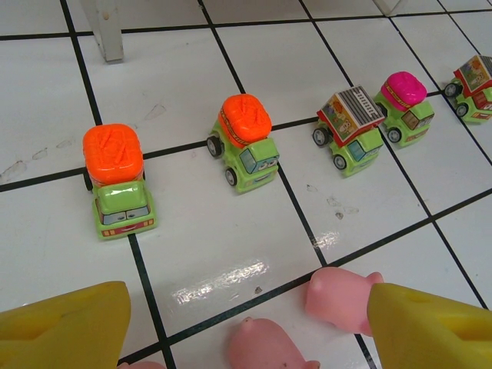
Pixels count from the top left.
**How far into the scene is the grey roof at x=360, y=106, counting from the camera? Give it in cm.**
19.5

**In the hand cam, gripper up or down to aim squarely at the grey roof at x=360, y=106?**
up

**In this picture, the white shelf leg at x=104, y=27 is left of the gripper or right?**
left

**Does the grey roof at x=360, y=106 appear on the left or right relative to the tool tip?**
right

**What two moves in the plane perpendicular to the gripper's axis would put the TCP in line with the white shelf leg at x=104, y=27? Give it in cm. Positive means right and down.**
(-8.3, -7.7)

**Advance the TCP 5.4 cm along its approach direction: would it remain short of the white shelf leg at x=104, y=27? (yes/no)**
Yes

